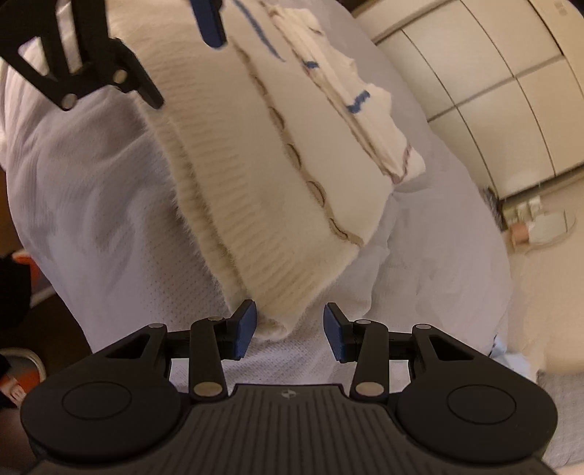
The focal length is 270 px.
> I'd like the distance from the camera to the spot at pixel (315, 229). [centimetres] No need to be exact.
Approximately 20 centimetres.
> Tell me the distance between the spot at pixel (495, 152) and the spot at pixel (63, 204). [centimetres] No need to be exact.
Estimated: 241 centimetres.
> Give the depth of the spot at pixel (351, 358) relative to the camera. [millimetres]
The depth is 93 millimetres.
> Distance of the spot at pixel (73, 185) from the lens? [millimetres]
Roughly 114 millimetres.
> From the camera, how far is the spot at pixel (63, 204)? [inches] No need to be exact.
I'd estimate 4 inches.
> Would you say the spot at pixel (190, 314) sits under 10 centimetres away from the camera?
no
